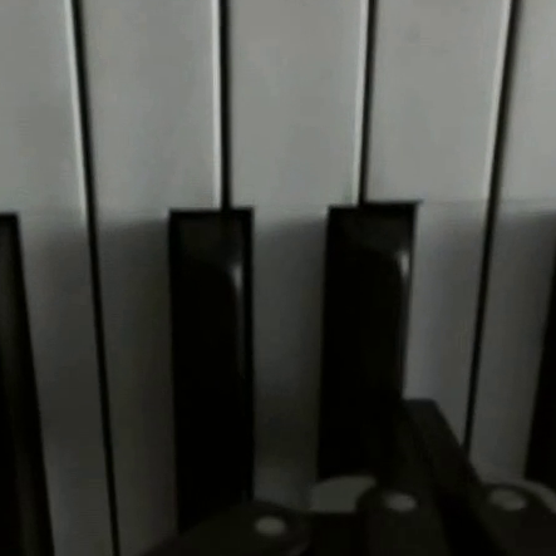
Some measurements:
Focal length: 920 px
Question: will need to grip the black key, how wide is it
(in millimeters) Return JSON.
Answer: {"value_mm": 15}

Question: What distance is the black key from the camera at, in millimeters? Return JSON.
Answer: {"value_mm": 162}

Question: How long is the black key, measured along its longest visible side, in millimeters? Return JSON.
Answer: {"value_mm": 49}

